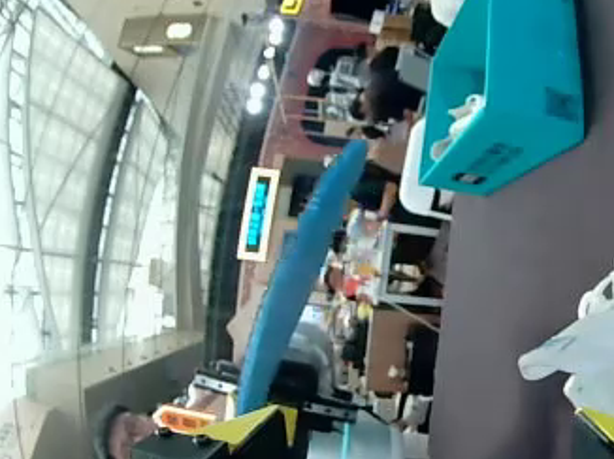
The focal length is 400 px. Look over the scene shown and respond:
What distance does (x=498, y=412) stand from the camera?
530 mm

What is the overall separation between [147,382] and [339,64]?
5766 mm

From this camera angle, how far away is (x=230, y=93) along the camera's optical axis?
6.402 metres

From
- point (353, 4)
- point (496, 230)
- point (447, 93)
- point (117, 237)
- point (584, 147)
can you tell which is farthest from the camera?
point (117, 237)

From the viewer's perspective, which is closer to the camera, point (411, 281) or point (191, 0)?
point (411, 281)

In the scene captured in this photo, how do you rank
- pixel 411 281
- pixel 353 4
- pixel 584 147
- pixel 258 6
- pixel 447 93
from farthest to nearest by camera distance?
pixel 258 6, pixel 353 4, pixel 411 281, pixel 447 93, pixel 584 147

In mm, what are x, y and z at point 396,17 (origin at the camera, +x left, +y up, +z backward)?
(-959, 2775, -4560)

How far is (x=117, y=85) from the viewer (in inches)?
241.90

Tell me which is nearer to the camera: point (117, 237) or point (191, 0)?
point (191, 0)

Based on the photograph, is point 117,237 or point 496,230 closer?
point 496,230

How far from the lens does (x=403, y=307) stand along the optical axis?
2.722 metres

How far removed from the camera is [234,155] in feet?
21.830

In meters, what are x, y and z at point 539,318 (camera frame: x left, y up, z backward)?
(-0.309, -0.120, -0.456)

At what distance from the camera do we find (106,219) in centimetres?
640.1

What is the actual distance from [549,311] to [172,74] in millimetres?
7036

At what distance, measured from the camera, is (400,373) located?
263.9 centimetres

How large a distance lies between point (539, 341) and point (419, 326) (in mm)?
2243

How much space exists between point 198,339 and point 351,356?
4.855 m

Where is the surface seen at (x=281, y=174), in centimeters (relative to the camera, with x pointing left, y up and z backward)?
(44.6, 91.6, -659.0)

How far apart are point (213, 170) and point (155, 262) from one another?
1872mm

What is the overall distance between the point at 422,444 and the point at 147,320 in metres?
6.634

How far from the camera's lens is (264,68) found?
6.268 metres

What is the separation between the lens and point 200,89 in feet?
20.890
